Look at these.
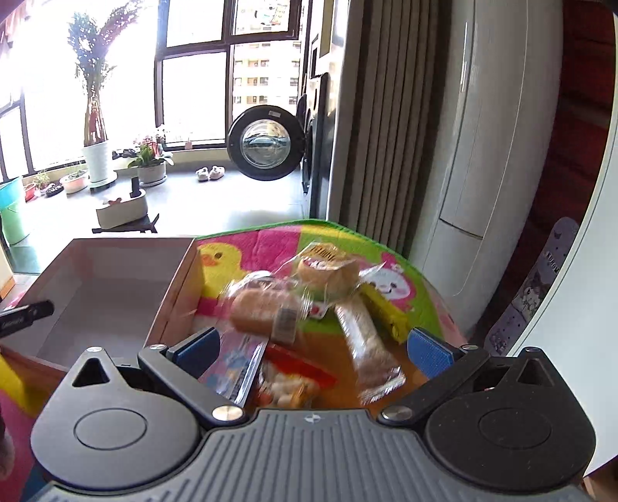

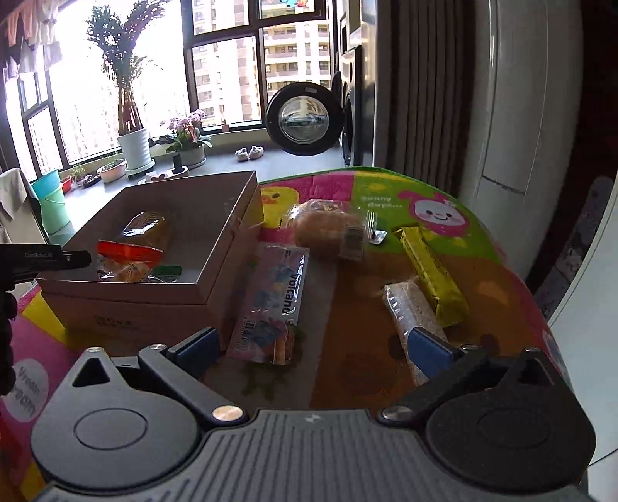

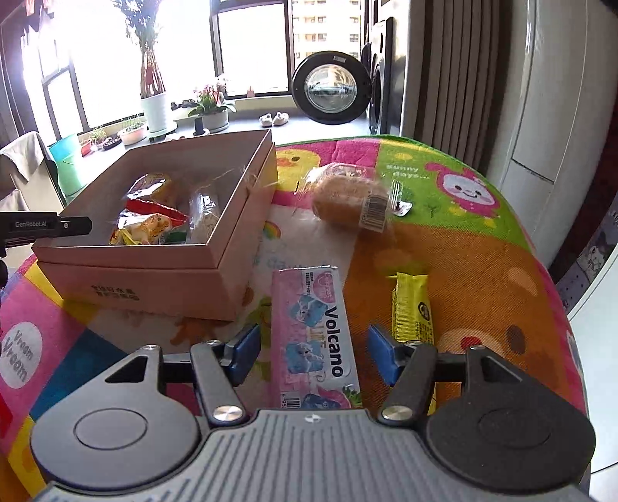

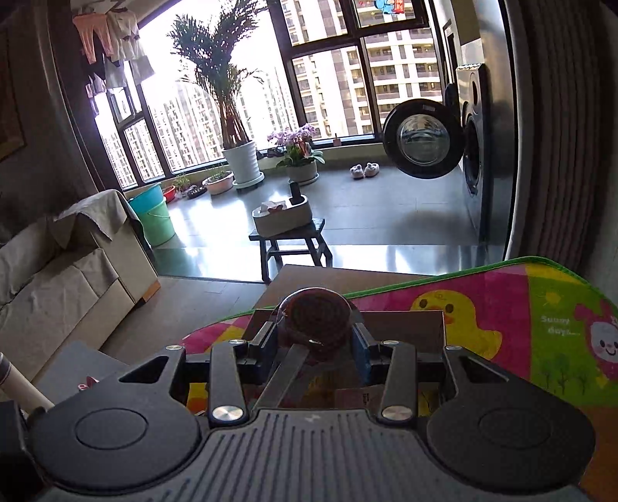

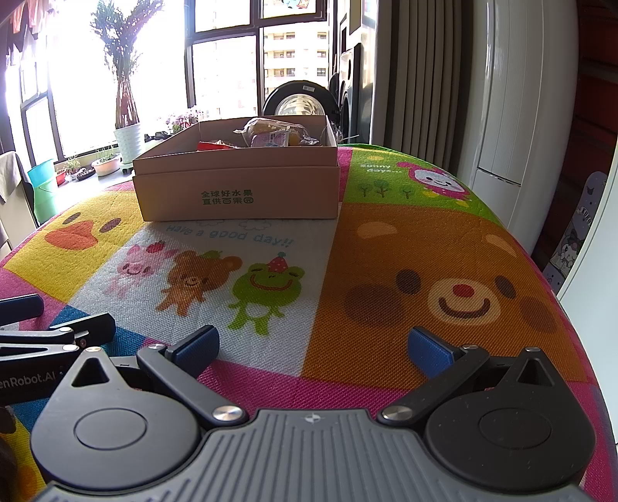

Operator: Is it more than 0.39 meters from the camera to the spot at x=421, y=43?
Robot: Yes.
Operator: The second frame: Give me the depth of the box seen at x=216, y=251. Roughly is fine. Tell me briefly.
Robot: About 0.20 meters.
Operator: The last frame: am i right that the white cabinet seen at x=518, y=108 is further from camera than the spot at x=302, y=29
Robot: No.
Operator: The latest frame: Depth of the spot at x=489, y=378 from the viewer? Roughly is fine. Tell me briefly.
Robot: Maybe 0.07 meters.
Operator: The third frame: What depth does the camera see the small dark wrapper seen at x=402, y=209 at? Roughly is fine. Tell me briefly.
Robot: Roughly 0.28 meters.
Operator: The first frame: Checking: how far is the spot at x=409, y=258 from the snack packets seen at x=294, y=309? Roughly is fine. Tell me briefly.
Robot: Looks like 0.79 meters.
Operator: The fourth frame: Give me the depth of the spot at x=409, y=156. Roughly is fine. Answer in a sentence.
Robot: That's 1.63 meters.
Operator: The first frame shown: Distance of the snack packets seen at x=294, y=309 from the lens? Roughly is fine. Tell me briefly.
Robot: About 0.27 meters from the camera.
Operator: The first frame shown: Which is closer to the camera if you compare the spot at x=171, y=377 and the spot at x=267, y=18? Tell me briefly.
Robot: The spot at x=171, y=377.
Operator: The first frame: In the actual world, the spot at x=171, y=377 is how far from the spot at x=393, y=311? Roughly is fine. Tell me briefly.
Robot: 0.26 meters
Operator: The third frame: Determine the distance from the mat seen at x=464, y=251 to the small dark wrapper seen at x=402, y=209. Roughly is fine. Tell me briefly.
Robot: Somewhere around 0.08 meters.
